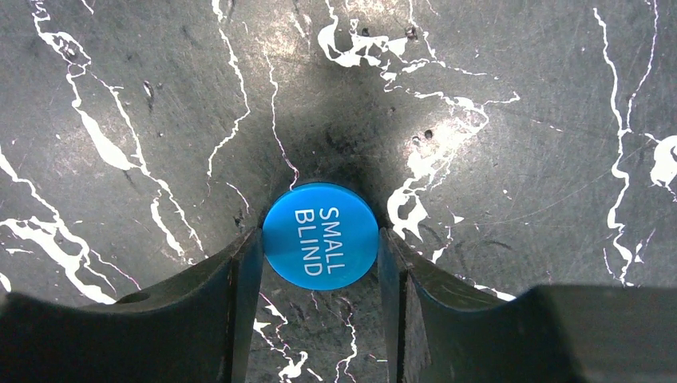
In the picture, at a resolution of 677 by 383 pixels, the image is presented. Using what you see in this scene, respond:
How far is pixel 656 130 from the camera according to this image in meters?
0.134

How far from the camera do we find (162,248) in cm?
15.5

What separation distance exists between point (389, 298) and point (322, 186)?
5.0 centimetres

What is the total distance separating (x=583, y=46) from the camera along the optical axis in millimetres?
123

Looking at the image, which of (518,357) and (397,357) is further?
(397,357)

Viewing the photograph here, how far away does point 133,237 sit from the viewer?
153 millimetres

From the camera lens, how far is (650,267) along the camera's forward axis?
15.8cm

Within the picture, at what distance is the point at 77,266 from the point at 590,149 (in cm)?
22.9

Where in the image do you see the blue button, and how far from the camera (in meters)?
(320, 236), 0.143 meters

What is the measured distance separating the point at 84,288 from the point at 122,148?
0.252 feet

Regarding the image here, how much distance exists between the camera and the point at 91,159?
5.49 inches

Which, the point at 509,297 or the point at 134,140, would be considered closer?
the point at 134,140

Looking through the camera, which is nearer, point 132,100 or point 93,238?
point 132,100

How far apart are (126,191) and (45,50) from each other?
0.189ft

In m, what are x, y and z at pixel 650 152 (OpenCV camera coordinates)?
(0.125, -0.017, 0.137)

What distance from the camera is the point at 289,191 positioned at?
0.144 metres

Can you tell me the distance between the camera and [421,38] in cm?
12.2

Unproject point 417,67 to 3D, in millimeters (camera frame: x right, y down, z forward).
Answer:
(28, -47, 126)
